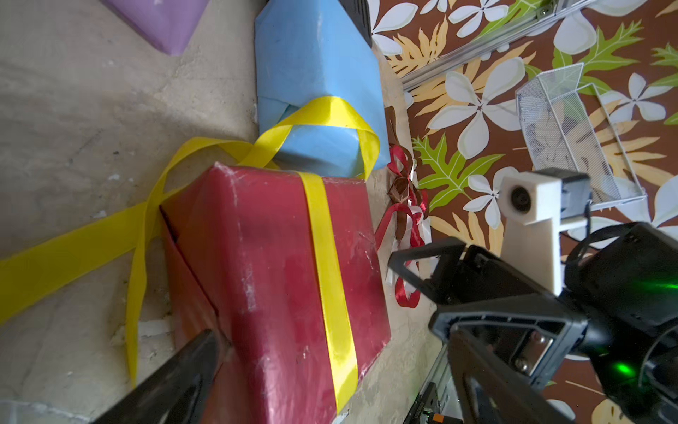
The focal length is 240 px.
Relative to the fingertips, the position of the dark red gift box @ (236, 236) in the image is higher.
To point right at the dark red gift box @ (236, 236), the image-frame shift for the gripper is up.
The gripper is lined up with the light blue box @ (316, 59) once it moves 2 cm left and 10 cm up.
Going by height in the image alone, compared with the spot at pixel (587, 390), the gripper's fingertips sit higher.
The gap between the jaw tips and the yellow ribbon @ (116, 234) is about 13 cm.
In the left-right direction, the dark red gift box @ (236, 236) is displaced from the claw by 4 cm left.
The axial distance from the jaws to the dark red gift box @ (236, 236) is 2 cm.
